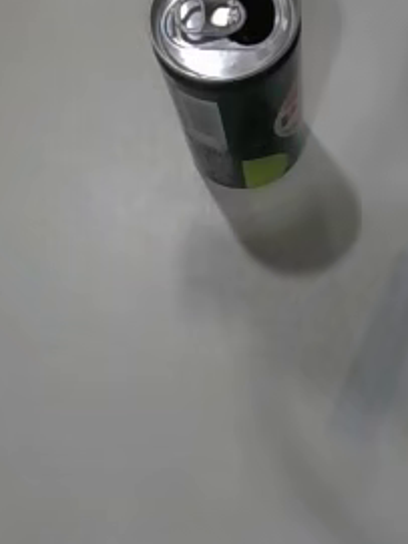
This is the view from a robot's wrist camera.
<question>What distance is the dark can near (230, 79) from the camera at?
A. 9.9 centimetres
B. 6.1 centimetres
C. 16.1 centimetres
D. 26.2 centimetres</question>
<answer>D. 26.2 centimetres</answer>
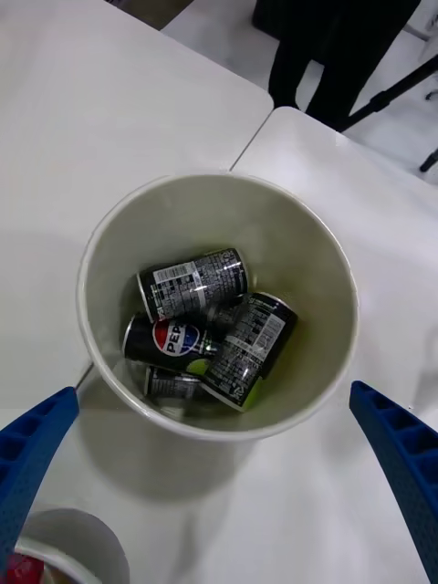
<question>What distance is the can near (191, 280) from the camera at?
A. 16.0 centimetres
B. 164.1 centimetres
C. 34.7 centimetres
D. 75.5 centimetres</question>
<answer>C. 34.7 centimetres</answer>
